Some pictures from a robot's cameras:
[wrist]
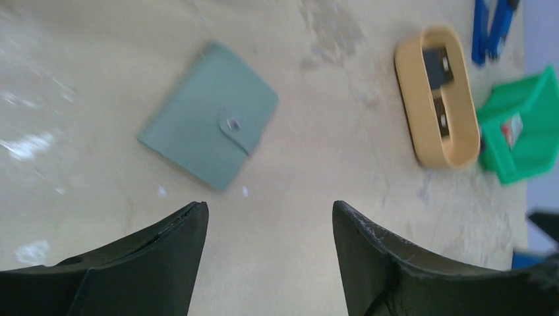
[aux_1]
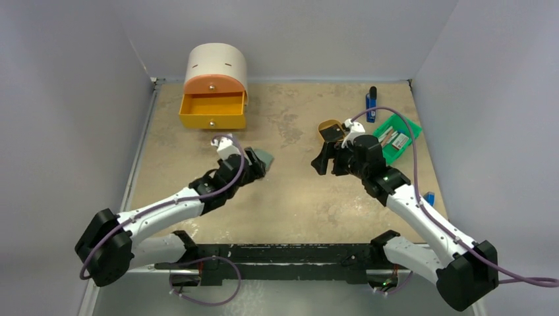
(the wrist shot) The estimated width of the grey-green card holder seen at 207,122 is 8.3 centimeters.
